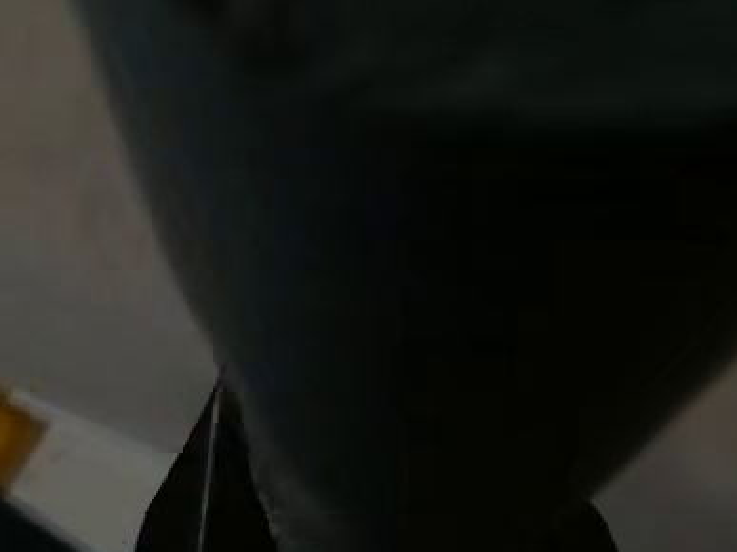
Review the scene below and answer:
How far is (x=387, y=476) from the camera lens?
6.3cm

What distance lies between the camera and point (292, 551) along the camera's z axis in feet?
0.253

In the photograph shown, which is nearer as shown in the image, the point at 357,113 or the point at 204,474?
the point at 357,113

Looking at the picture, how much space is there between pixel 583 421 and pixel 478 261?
0.018 m

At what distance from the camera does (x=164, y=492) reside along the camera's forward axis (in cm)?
7.1

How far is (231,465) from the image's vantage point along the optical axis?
7.4cm

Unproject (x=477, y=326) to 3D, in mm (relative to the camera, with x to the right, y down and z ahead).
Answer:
(7, 3, 52)

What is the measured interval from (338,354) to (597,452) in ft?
0.078

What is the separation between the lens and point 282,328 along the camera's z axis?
5.6cm

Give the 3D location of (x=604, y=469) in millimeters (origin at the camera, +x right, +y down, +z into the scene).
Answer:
(20, 16, 70)

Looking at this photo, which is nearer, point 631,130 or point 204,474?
point 631,130

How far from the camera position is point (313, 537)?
7.4 centimetres

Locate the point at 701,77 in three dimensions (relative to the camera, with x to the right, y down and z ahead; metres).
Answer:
(0.022, -0.013, 0.052)

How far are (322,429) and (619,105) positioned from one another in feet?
0.105

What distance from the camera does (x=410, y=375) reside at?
5.5 cm

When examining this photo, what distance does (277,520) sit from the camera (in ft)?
0.243

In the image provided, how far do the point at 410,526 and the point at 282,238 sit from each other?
30 millimetres

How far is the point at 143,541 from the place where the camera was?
69 mm
